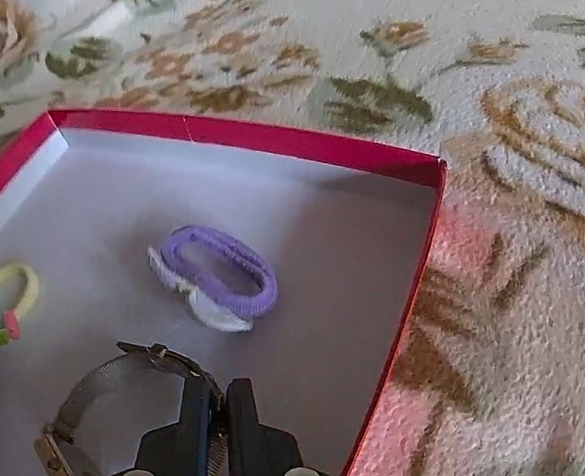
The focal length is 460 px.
Query: Judging from the image, how far is the floral blanket at (578, 130) from the spot at pixel (69, 284)? Answer in a sentence.
Result: Taking depth into account, the floral blanket at (578, 130) and the spot at pixel (69, 284) are 24.1 cm apart.
Query: Is the watch at (82, 423) nearer the camera than the floral blanket at (578, 130) is? Yes or no?
Result: Yes.
Query: hey which is further back, the spot at pixel (250, 403) or the spot at pixel (526, 303)
Answer in a sentence.
Result: Between the spot at pixel (250, 403) and the spot at pixel (526, 303), the one lying at greater depth is the spot at pixel (526, 303).
Query: Need depth of the spot at pixel (21, 409) from the camera. Answer in a sentence.
Result: The spot at pixel (21, 409) sits 14.8 cm from the camera.
